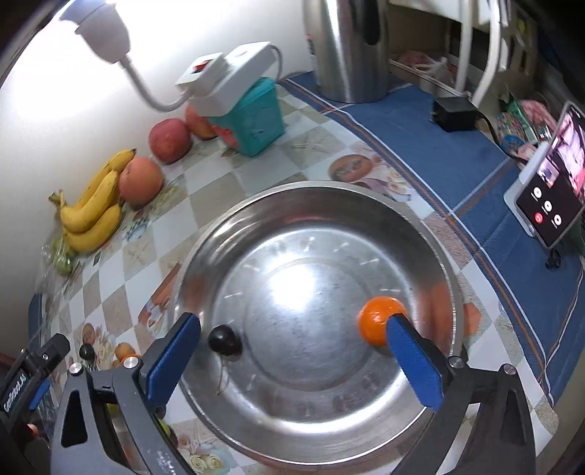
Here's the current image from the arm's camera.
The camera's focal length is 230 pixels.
Between the surface at 325,357 and the surface at 283,272, the nearer to the camera turns out to be the surface at 325,357.
By my estimate, the surface at 219,404 is 146 mm from the camera.
The range from the camera to the surface at 302,276 is 194 mm.
The z-distance from the camera to the surface at 411,277 is 165 mm.
